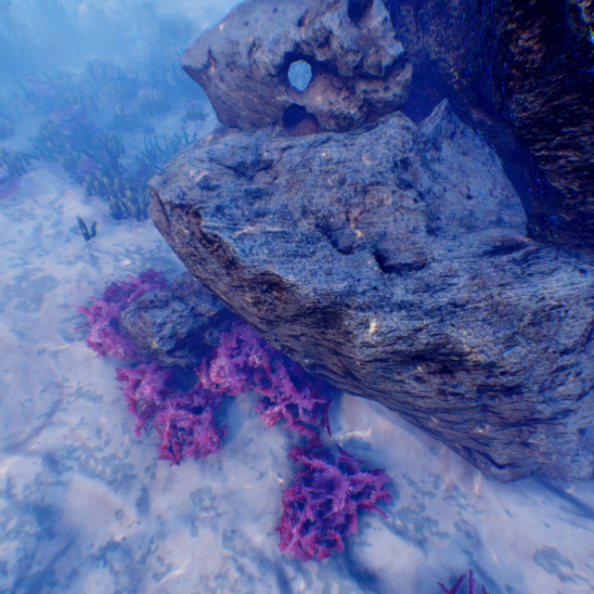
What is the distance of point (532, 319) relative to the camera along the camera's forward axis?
10.9 feet

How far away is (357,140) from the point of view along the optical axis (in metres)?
4.34

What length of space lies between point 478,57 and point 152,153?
9858mm

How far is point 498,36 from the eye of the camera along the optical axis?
224 cm

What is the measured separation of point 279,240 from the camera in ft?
12.7

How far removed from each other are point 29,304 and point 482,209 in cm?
929

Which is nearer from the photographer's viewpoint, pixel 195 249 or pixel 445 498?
pixel 195 249

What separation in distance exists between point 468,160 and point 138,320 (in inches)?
246

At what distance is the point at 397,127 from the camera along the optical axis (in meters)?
4.20

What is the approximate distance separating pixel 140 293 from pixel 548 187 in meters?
7.21

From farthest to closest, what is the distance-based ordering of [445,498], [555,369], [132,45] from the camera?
[132,45]
[445,498]
[555,369]

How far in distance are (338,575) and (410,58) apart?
8.14 meters

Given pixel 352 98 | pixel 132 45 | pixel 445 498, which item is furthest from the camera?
pixel 132 45

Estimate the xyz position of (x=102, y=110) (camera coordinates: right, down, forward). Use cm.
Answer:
(-800, -766, 1222)

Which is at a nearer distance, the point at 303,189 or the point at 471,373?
the point at 471,373

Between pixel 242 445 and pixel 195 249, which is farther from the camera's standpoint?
pixel 242 445

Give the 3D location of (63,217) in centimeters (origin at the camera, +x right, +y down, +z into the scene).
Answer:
(-659, -224, 839)

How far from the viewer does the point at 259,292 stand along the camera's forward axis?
405 cm

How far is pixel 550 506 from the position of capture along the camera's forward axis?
15.8ft

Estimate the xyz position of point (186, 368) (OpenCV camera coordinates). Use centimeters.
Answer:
(-232, 148, 621)

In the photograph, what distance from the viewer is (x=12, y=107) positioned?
12.0 metres

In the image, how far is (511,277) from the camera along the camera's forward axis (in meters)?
3.40

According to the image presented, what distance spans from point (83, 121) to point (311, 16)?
399 inches
